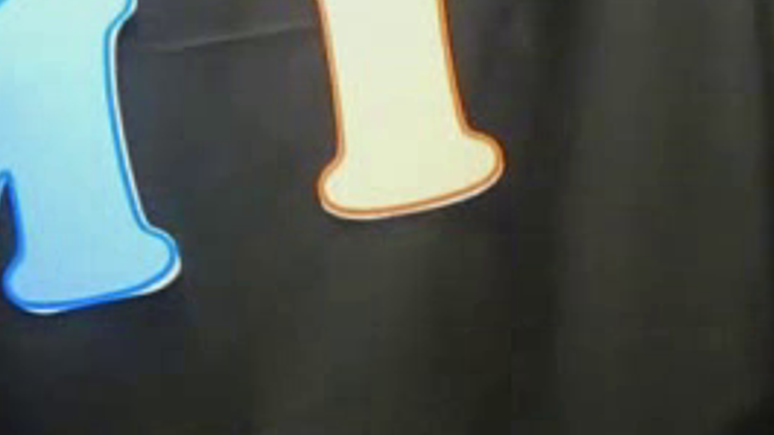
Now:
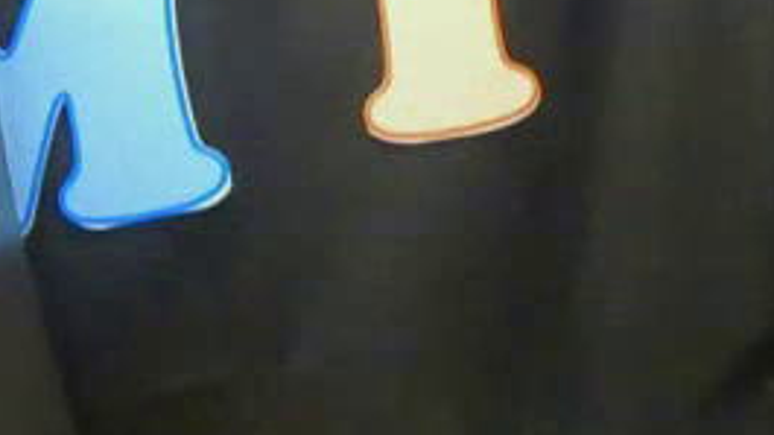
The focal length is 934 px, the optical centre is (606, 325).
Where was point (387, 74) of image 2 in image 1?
[340, 146]
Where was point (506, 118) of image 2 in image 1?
[468, 189]
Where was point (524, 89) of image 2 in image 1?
[485, 157]
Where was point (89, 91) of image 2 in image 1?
[29, 171]
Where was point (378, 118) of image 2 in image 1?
[332, 192]
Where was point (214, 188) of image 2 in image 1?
[163, 269]
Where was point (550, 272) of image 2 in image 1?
[519, 347]
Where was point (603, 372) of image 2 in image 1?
out of view
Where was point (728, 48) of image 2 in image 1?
[697, 103]
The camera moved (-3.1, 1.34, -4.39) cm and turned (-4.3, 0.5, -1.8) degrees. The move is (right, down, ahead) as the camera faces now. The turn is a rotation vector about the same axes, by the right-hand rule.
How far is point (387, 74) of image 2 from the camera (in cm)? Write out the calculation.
Same point in image 1: (340, 146)
Lens distortion: too large to triangulate
Depth by eye: about 76.3 cm
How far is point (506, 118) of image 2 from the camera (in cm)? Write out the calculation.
Same point in image 1: (468, 189)
Lens distortion: too large to triangulate
Depth by eye: about 81.6 cm
